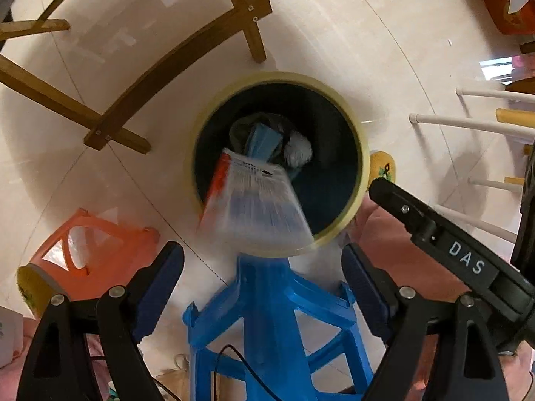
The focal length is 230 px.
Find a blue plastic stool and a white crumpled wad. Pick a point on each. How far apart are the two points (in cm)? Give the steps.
Blue plastic stool: at (273, 338), depth ≈ 31.9 cm
White crumpled wad: at (298, 151), depth ≈ 48.2 cm
Difference in the image plane ≈ 32.5 cm
Depth difference = 48.2 - 31.9 = 16.3 cm
Total distance = √(difference in the image plane² + depth difference²) = √(32.5² + 16.3²) = 36.4 cm
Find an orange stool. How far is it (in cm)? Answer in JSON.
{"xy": [92, 244], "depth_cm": 58.9}
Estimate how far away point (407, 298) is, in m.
0.07
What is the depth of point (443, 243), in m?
0.09
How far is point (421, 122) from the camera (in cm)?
55.8
